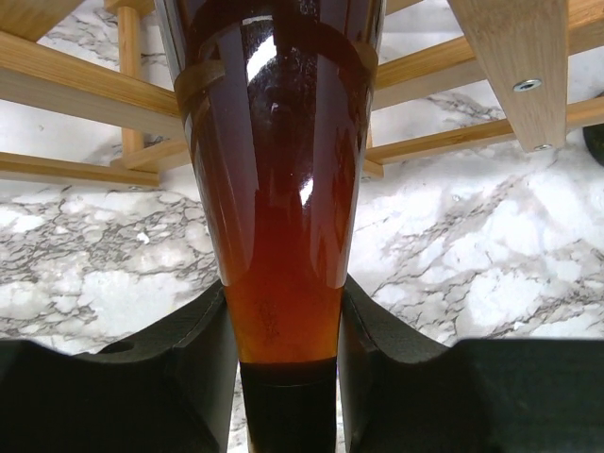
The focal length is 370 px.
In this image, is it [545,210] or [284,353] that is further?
[545,210]

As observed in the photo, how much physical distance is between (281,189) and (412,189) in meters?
0.207

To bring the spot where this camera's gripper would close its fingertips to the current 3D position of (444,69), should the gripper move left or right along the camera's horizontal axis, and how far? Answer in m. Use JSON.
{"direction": "right", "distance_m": 0.051}

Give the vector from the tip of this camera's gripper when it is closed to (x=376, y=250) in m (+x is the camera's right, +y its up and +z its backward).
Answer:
(0.058, 0.005, -0.118)

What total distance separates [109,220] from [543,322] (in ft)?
1.075

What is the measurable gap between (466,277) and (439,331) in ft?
0.150

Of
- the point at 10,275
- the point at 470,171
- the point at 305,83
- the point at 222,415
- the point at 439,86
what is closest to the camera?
the point at 305,83

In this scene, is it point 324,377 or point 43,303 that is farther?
point 43,303

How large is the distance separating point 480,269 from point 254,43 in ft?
0.852

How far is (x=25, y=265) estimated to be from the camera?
226mm

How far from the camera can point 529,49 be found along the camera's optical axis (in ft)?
0.315

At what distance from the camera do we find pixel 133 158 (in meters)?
0.211

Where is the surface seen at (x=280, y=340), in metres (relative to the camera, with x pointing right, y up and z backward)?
(-0.007, -0.031, -0.105)

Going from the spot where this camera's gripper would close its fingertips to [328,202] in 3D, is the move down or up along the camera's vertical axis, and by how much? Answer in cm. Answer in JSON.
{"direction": "up", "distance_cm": 2.6}

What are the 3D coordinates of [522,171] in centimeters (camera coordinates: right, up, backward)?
(17.4, 4.8, -29.4)

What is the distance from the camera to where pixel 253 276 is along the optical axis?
9.9 cm

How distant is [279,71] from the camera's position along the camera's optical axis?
3.12 inches

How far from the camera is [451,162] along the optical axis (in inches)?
11.13

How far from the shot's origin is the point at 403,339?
7.9cm

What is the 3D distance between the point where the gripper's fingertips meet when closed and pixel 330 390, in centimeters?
4.7

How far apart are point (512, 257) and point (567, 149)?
0.105 metres

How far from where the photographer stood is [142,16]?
0.248 metres

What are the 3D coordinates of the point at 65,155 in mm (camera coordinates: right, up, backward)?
(-153, 48, -234)

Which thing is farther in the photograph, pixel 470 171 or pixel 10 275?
pixel 470 171

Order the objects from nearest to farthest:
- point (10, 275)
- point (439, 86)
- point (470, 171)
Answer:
point (439, 86) → point (10, 275) → point (470, 171)

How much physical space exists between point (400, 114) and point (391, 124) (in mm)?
11

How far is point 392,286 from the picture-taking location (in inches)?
10.55
